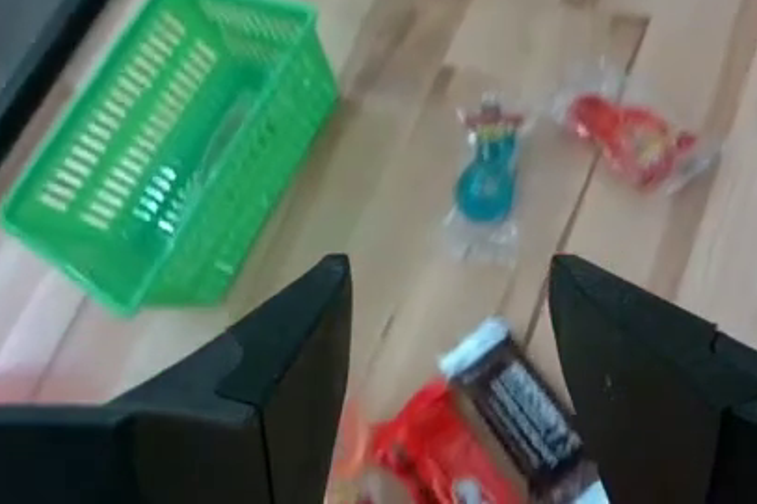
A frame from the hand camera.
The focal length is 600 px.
Query: To reach the brown-and-silver candy at 519,411 from the image centre, should the gripper move away from or towards the image's left edge?
1. towards
2. away from
Result: 2
Query: With the camera turning rightward, would whatever is at the centre of the current view leave the shot earlier or later than the brown-and-silver candy at 519,411?
1. later
2. earlier
Result: 2
Query: To look directly at the tiny red-orange sweet at 629,140, should a person sharing the camera's viewpoint turn right or left?
1. left
2. right
Result: 2
Query: A pointer held at the tiny red-orange sweet at 629,140 should indicate the tiny teal sweet at 486,188. Which way in the image does it aim horizontally, left or right?
1. left
2. right
Result: 1
